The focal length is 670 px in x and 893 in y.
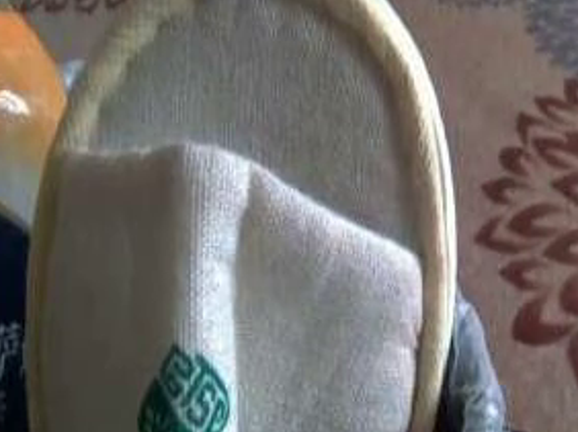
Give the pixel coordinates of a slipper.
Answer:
[246, 344]

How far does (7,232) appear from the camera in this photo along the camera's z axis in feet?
0.69

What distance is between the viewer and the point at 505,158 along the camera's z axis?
33.69 inches

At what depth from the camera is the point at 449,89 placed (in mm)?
974

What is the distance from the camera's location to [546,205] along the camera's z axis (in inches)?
30.88

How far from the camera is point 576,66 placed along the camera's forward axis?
95.6 cm

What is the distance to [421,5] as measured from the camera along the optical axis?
45.23 inches
